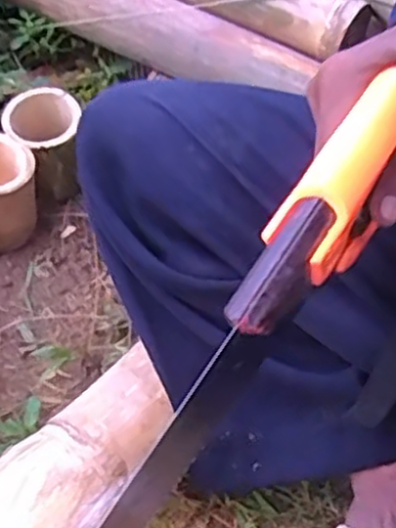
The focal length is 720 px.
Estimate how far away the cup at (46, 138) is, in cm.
78.7
